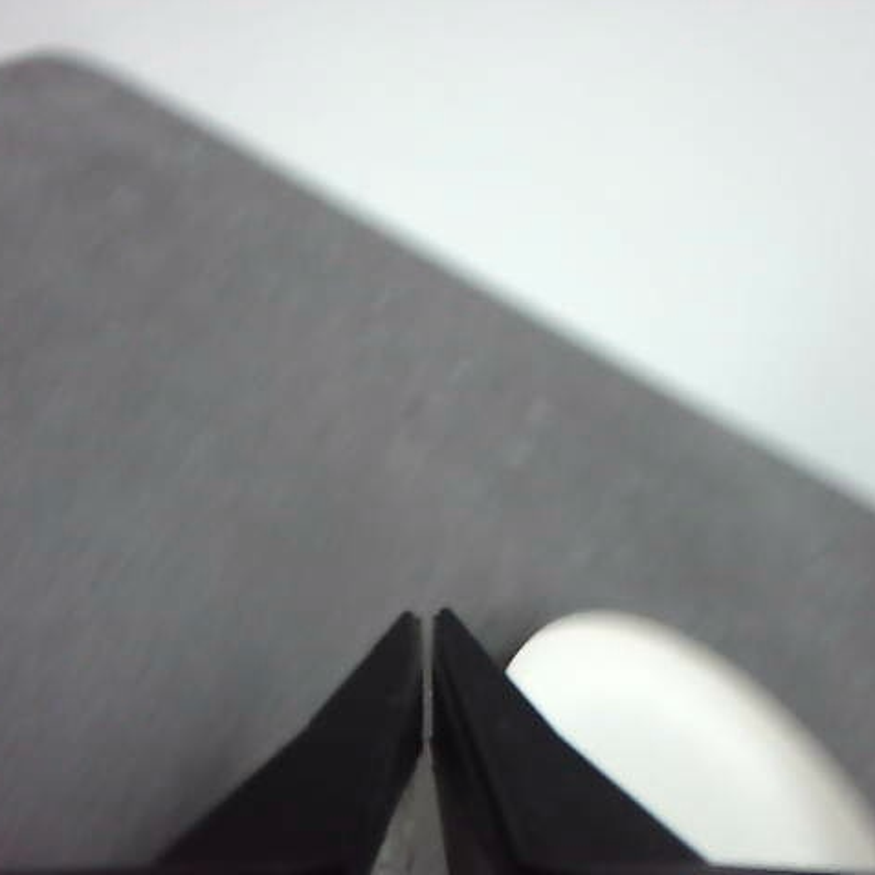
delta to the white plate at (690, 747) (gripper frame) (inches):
right: 4.4, down: 7.2, forward: 7.4
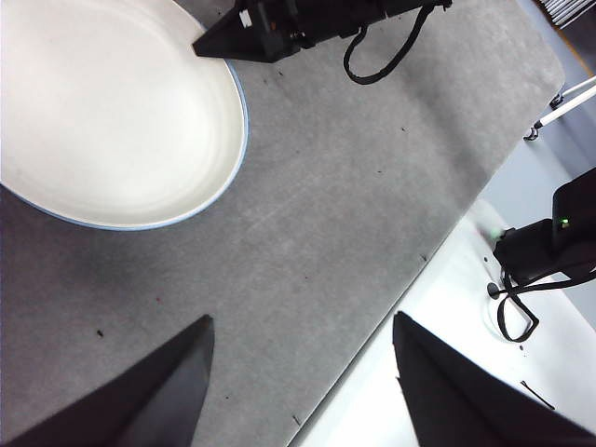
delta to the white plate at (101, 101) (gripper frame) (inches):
left: 5.8, up: 1.8, forward: 8.4
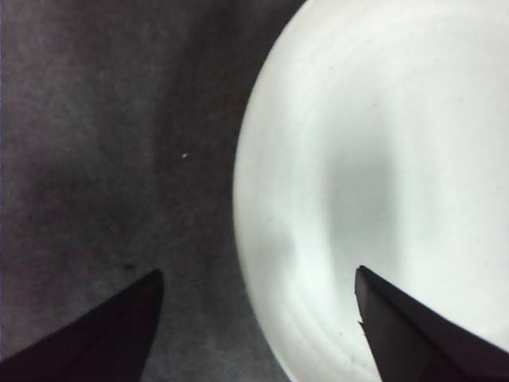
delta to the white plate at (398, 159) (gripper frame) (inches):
right: 2.2, up: 1.2, forward: 1.6
